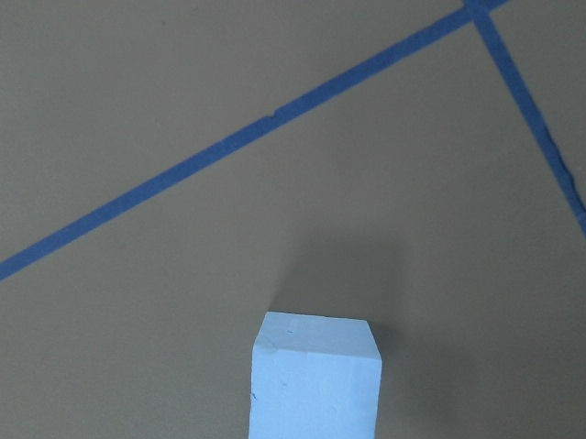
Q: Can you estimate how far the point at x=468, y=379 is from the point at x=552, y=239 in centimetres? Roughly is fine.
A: 10 cm
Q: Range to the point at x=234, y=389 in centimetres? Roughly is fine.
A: 27 cm
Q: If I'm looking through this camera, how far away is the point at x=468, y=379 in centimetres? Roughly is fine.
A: 26 cm
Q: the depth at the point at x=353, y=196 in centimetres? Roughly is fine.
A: 26 cm
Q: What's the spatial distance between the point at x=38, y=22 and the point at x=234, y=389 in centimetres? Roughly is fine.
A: 26 cm
